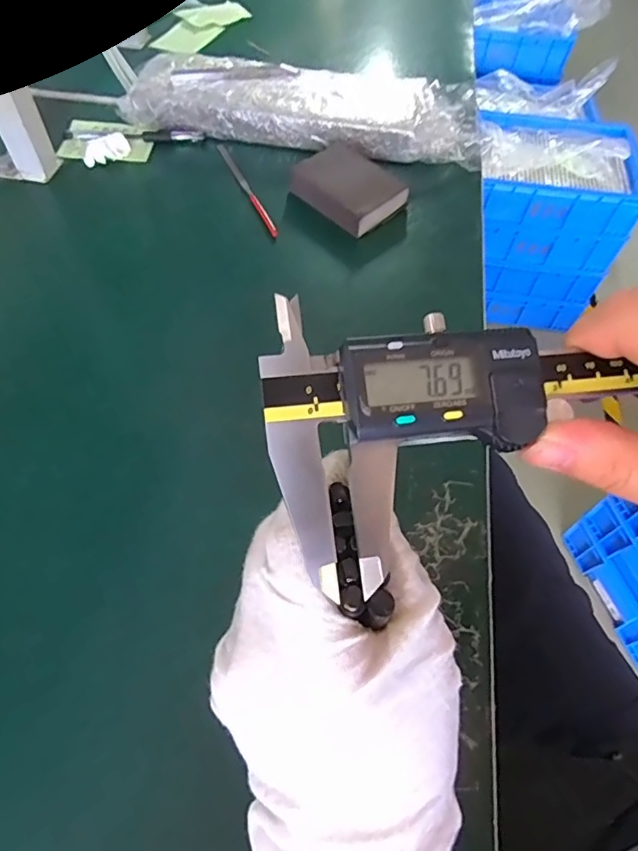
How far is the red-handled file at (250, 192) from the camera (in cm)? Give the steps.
Endpoints: (218, 143), (277, 237)
Physical span ≈ 11.0 cm
Span in the image = √((277 - 218)² + (237 - 143)²) = 111 px
Focal length ≈ 530 px
Distance from the camera = focal length · physical span / span in the image = 530 · 11.0 / 111 = 52.5 cm
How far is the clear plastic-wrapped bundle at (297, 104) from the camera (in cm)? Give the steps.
Endpoints: (123, 98), (479, 137)
Physical span ≈ 37.4 cm
Span in the image = √((479 - 123)² + (137 - 98)²) = 358 px
Distance from the camera = focal length · physical span / span in the image = 530 · 37.4 / 358 = 55.4 cm
